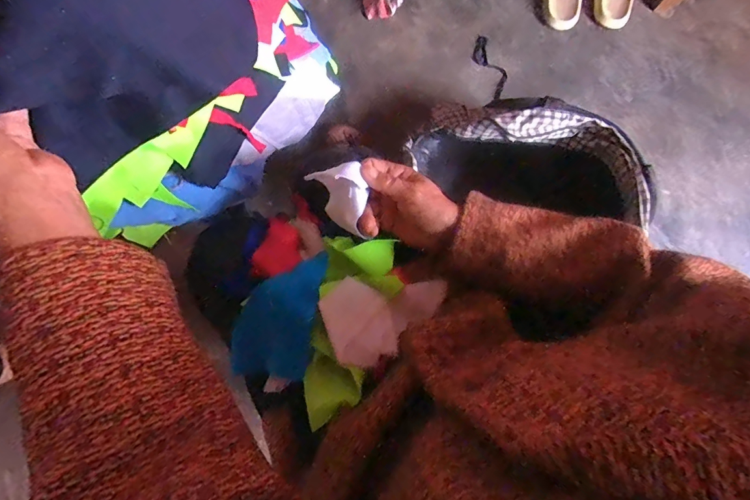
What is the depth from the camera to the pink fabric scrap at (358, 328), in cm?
39.7
